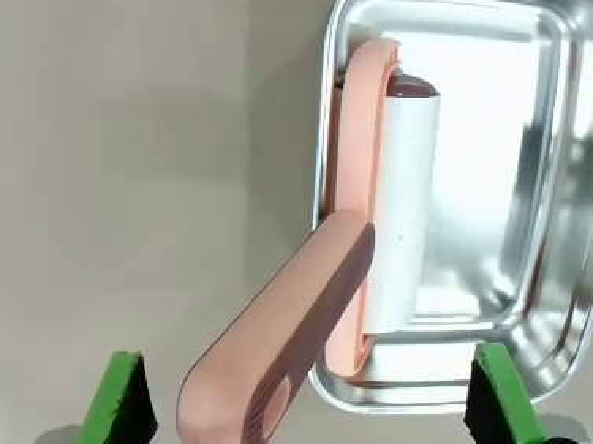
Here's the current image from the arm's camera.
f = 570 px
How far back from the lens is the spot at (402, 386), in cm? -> 24.8 cm
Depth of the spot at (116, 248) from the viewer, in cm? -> 26.7 cm
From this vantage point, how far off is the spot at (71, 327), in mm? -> 283 mm
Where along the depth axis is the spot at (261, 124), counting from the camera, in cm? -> 24.8 cm
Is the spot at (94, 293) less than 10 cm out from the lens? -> no
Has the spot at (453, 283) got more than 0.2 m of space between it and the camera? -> yes
